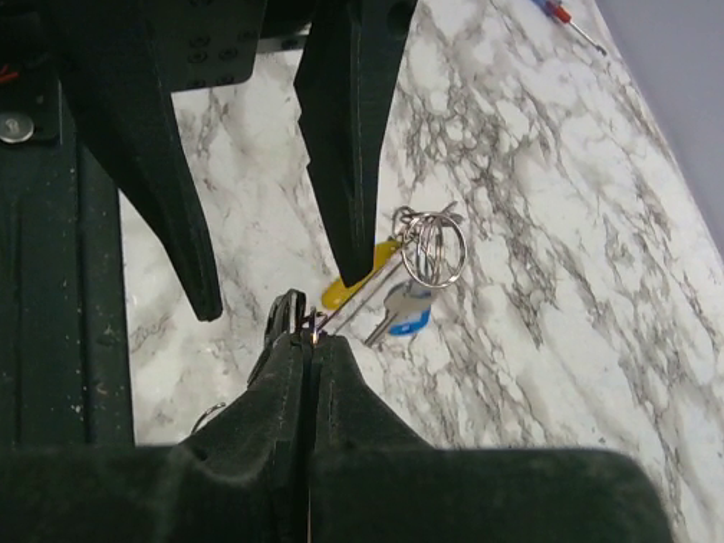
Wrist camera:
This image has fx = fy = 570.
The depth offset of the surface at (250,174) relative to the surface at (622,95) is -27.8 cm.
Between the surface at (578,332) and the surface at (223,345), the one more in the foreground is the surface at (223,345).
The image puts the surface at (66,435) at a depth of 38.1 cm.
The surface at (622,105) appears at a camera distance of 78.9 cm.
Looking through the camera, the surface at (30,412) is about 37.8 cm away.
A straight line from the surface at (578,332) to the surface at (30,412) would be 50.0 cm long.
